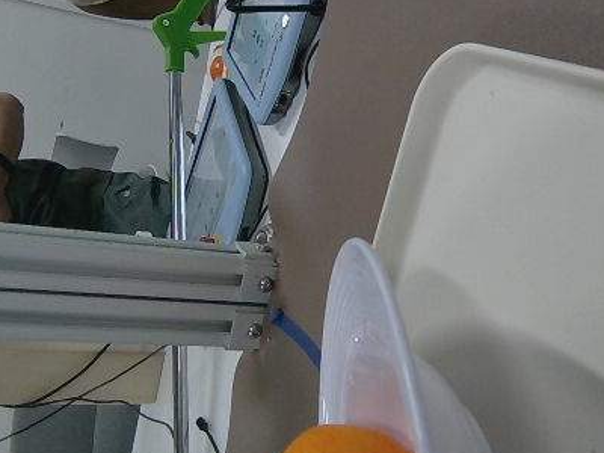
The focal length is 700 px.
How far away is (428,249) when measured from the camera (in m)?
0.29

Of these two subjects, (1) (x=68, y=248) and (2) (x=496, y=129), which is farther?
(1) (x=68, y=248)

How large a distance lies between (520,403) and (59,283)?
31.0 cm

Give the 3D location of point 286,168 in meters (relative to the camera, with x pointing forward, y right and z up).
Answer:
(0.471, -0.011, 0.040)

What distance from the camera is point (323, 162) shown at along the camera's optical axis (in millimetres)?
411

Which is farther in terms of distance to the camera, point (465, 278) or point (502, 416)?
point (465, 278)

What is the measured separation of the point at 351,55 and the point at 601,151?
8.17 inches

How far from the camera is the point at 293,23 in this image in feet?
1.92

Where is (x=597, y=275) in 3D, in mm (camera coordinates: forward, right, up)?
(201, 86, -14)

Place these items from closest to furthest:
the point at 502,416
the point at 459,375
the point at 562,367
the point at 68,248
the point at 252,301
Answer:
the point at 562,367 → the point at 502,416 → the point at 459,375 → the point at 68,248 → the point at 252,301

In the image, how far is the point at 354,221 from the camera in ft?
1.21

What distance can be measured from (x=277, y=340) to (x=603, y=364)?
284mm

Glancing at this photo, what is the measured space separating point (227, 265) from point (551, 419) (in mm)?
290

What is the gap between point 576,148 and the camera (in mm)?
213

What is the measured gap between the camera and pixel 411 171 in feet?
0.97

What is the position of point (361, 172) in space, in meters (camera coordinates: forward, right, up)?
(0.365, 0.032, 0.028)

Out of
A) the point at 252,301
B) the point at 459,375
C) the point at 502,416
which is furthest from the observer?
the point at 252,301

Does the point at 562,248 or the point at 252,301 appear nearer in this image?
the point at 562,248

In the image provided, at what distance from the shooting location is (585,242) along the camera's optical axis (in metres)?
0.21

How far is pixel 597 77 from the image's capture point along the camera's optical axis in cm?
19.7

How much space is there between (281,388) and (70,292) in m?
0.14

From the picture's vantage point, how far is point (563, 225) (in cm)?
21.6

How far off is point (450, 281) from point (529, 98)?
7.9 centimetres
